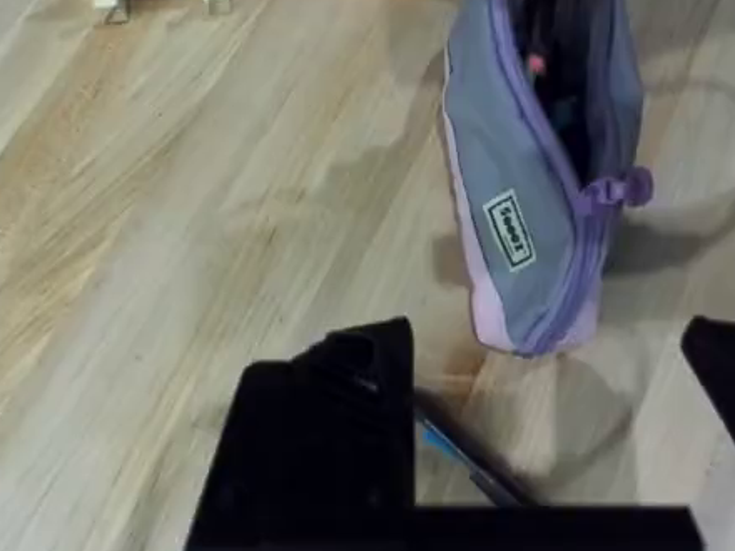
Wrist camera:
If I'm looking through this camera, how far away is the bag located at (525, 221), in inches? Roughly 11.7 in.
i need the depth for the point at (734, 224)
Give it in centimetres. The point at (734, 224) sits about 36.5 cm away.
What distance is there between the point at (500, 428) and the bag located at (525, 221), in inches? It's about 4.7 in.
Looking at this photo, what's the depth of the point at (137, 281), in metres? I'd estimate 0.367 m.
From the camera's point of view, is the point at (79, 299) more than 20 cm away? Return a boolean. True
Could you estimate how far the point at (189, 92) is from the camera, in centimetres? It's roughly 40.0 cm from the lens.
